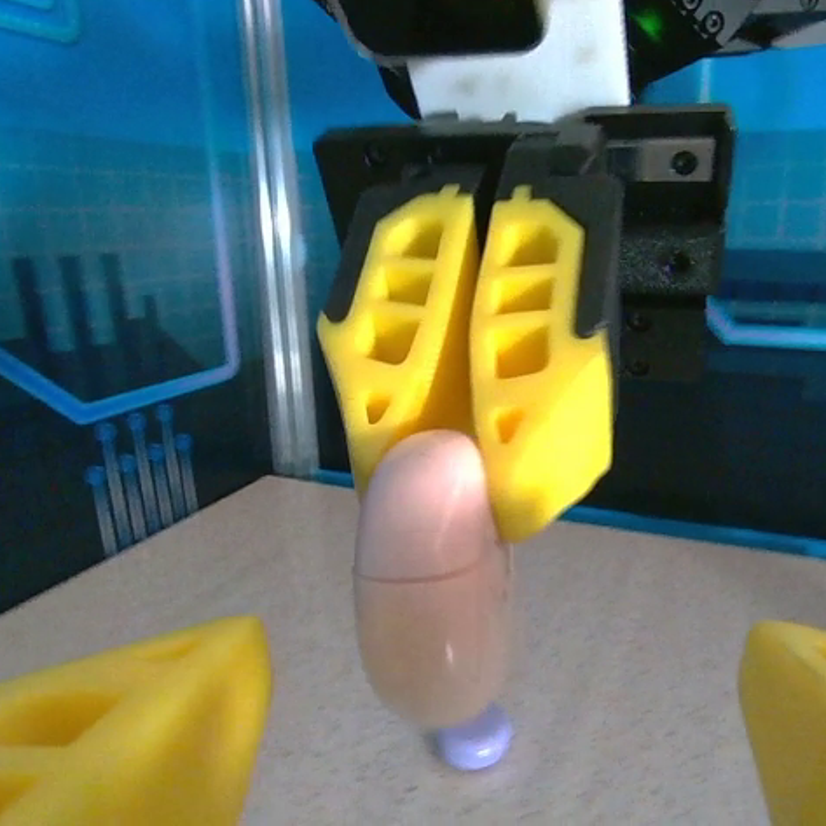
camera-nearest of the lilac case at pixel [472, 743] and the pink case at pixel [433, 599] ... The pink case
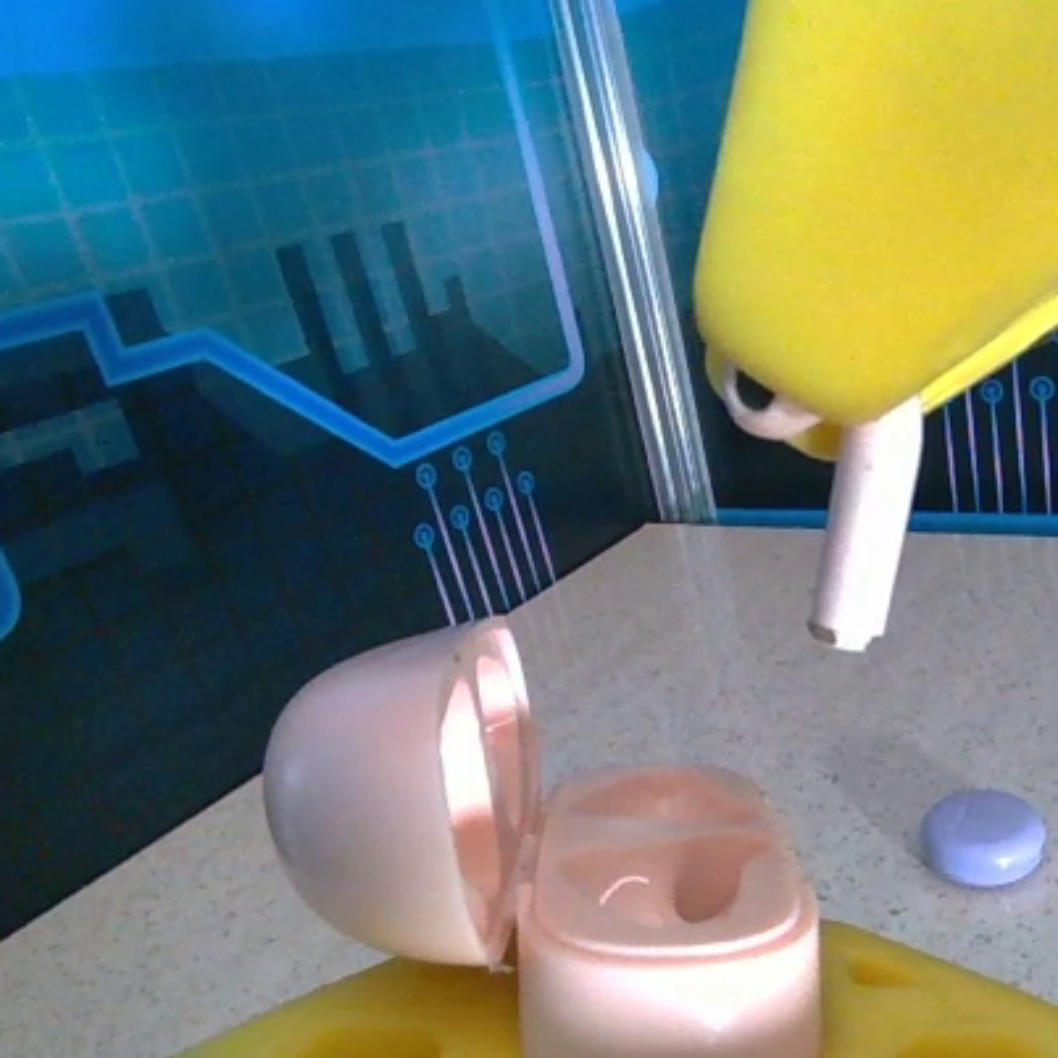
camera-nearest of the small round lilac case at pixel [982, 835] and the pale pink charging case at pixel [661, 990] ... The pale pink charging case
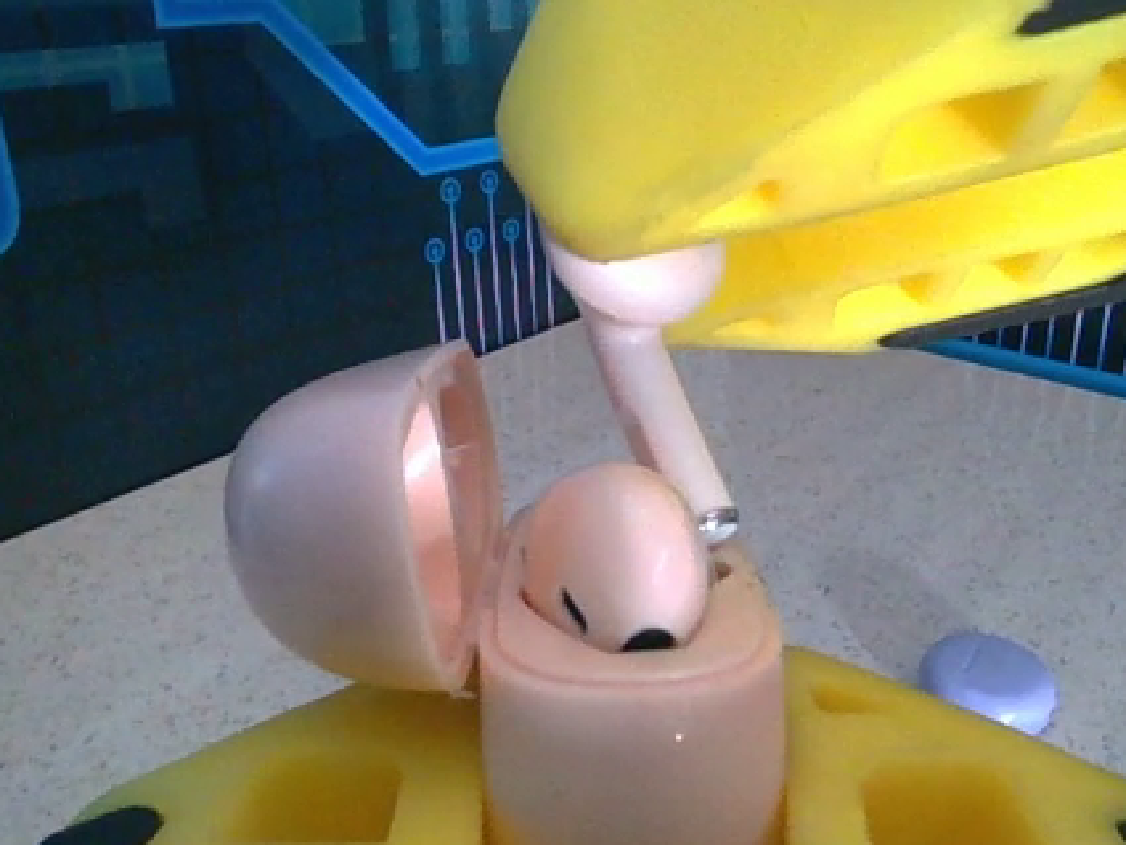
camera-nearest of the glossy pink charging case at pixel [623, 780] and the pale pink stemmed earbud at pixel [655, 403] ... The glossy pink charging case
